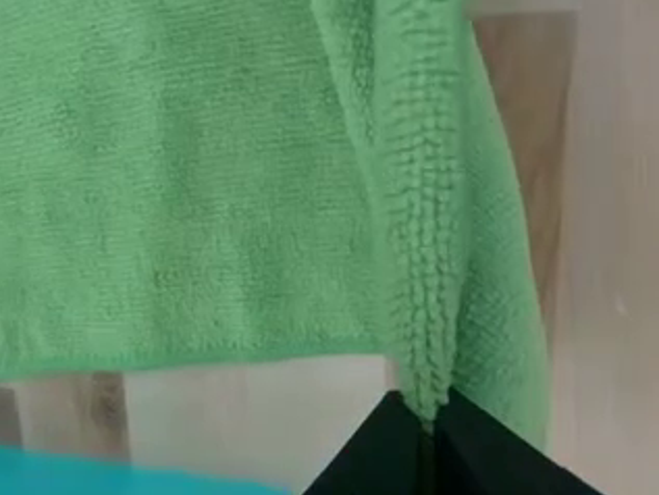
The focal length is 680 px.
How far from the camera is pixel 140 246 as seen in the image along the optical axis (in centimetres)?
20.6

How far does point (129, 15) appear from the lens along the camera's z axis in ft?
0.634

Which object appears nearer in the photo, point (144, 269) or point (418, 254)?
point (418, 254)

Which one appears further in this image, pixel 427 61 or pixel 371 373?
pixel 371 373

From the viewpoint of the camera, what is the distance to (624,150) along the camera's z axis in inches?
6.69

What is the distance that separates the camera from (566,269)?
0.585 feet

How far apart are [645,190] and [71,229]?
0.542ft

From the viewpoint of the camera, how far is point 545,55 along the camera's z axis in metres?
0.172

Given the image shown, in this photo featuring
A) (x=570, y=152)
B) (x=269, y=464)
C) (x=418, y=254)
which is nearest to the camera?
(x=418, y=254)

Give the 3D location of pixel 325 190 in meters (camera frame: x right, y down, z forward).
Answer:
(-0.001, -0.016, 0.190)

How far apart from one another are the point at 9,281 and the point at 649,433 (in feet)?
0.660

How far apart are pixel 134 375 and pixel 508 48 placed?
0.151m

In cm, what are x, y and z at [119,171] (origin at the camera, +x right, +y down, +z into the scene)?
(-6.2, -2.2, 20.3)

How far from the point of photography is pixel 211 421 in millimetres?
216

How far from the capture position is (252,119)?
0.630 feet

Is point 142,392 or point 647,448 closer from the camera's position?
point 647,448

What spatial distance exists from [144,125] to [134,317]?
0.058m

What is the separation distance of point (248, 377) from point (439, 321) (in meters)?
0.120

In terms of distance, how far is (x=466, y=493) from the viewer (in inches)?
2.95

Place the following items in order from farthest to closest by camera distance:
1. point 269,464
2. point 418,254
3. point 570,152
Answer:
point 269,464 → point 570,152 → point 418,254

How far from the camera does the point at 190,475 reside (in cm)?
22.0

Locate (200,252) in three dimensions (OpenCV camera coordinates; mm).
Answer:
(-38, 2, 202)

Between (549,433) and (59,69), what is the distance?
176 mm
